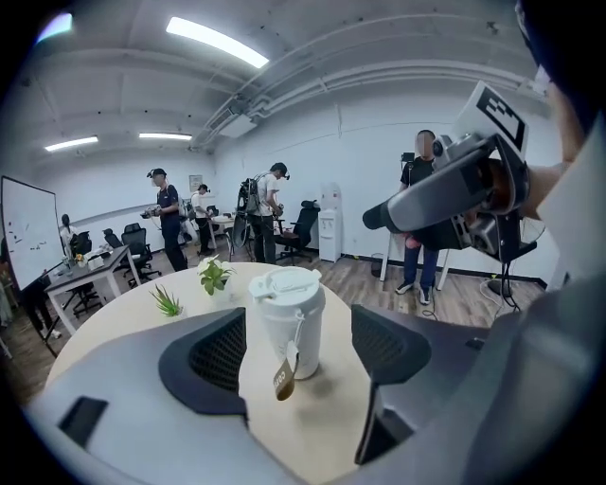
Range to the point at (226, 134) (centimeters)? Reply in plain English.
Seen from the camera, the point at (226, 134) lies at a depth of 277.8 centimeters.

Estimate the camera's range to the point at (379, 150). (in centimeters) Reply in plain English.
The z-distance from the camera to the point at (379, 150) is 175.0 centimeters.

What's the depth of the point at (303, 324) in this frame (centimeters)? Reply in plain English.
From where the picture was taken, the point at (303, 324) is about 13.3 centimeters away.

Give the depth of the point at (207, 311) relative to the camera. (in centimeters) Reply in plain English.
Looking through the camera, the point at (207, 311) is about 35.3 centimeters away.

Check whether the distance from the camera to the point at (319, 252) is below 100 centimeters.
no

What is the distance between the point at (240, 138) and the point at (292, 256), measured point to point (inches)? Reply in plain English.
The Euclidean distance from the point at (240, 138) to the point at (292, 256) measures 133.8 inches.

